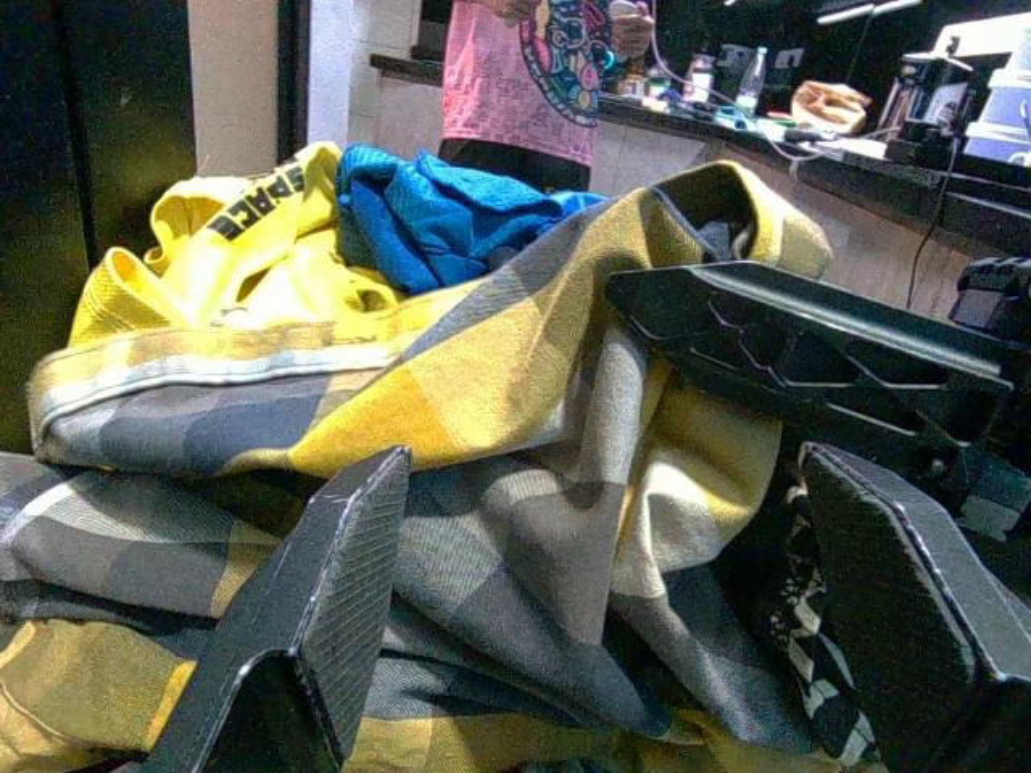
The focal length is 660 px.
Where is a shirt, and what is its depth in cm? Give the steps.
Location: (521, 84)
Endpoints: (446, 61), (599, 83)
Span in pixels = √((599 − 446)² + (83 − 61)²) = 155 px
Real span ≈ 27.9 cm
Distance = focal length × real span / span in pixels = 660 × 27.9 / 155 = 118.8 cm
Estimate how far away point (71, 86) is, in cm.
26.7
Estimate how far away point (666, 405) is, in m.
0.148
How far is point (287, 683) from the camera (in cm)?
6.9
